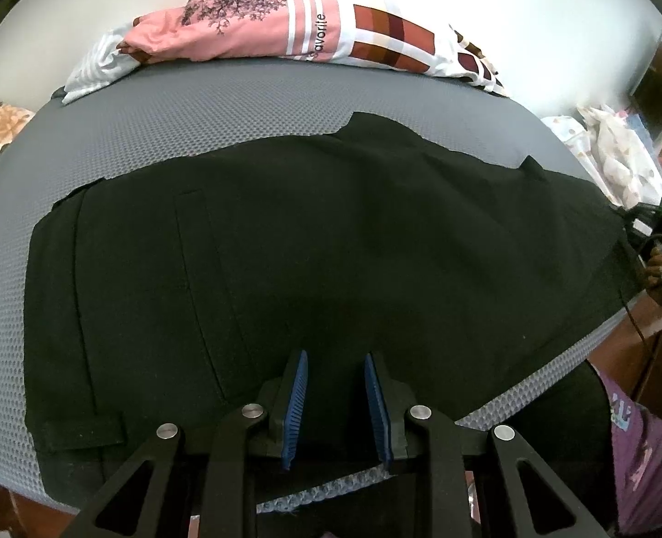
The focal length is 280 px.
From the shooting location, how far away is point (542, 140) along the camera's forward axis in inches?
16.85

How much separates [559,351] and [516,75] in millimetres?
882

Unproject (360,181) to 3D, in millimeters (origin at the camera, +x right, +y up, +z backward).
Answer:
(20, 59, -182)

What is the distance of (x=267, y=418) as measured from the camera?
0.07 meters

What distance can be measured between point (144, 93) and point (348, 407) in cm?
40.8

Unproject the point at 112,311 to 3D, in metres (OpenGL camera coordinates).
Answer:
(-0.113, -0.020, -0.112)

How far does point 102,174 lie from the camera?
173mm

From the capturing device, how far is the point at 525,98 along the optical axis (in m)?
0.64

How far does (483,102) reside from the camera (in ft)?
1.41

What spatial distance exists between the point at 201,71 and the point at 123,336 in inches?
14.72

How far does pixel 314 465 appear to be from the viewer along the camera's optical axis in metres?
0.10

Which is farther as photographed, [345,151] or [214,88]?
[214,88]

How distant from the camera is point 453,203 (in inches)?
7.44

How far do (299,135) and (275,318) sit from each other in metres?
0.14

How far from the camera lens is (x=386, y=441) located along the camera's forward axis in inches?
2.65

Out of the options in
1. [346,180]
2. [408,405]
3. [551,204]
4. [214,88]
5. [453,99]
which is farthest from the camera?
[453,99]

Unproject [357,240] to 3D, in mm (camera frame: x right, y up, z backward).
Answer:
(15, 17, -160)

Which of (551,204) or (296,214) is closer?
(296,214)

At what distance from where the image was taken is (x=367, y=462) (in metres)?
0.10

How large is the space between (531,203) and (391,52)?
0.33 m

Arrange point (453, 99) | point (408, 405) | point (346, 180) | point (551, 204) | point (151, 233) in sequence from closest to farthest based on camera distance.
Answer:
point (408, 405) < point (151, 233) < point (346, 180) < point (551, 204) < point (453, 99)

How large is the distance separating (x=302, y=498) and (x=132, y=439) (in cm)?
8.3

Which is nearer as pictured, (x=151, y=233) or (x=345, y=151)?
(x=151, y=233)
